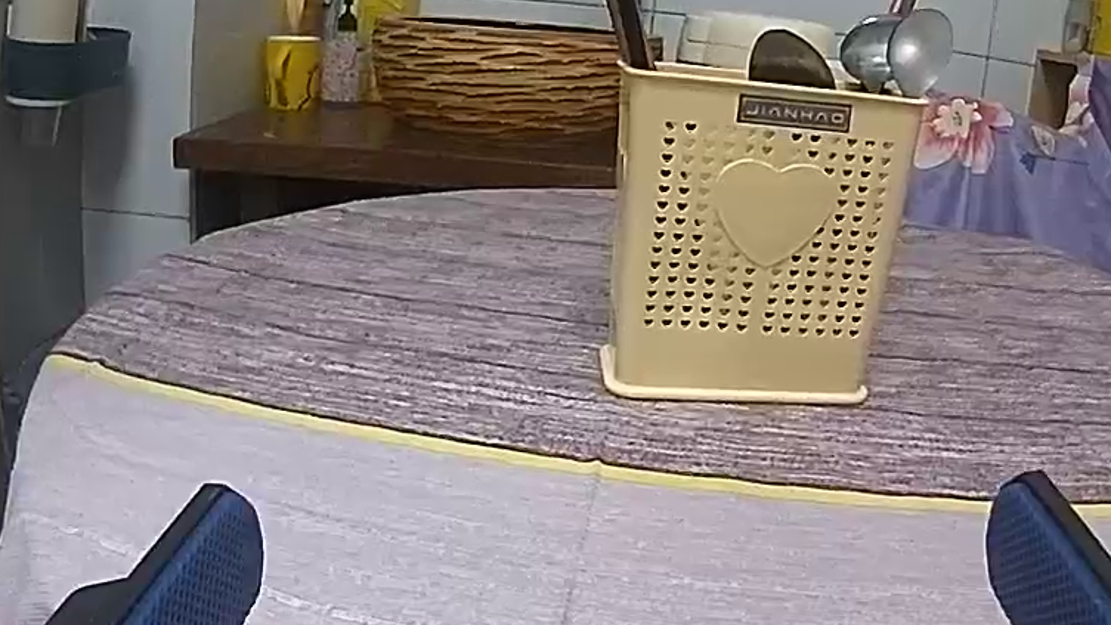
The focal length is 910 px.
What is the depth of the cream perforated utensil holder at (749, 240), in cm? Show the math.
Actual span: about 13.2 cm
Edges: (616, 229), (892, 250)
Span in pixels = sqrt((892 - 616)^2 + (250 - 229)^2) = 277 px
Distance from the camera = focal length * actual span / span in pixels = 910 * 13.2 / 277 = 43.4 cm
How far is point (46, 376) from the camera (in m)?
0.36
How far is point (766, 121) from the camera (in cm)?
39.6
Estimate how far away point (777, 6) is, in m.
1.44
